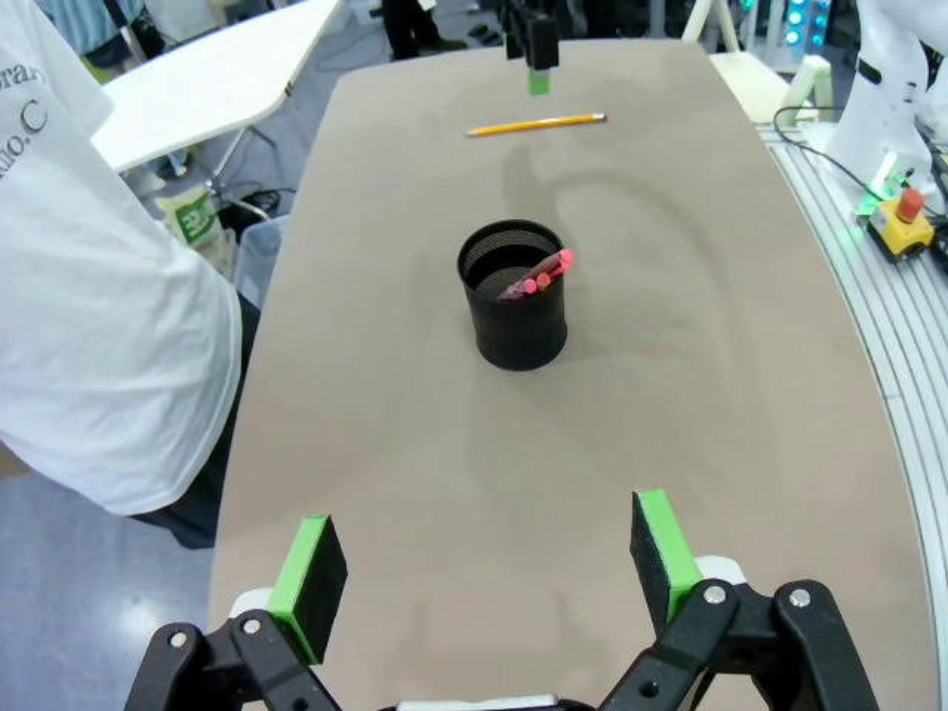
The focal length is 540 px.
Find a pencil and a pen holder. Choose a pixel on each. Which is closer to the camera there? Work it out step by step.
Pencil: pixel (587, 117), depth ≈ 62.6 cm
Pen holder: pixel (522, 334), depth ≈ 41.9 cm
Depths: 41.9 < 62.6
Closer to the camera: pen holder
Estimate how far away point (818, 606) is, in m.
0.08
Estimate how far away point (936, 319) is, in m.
0.55
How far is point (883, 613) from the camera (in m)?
0.30
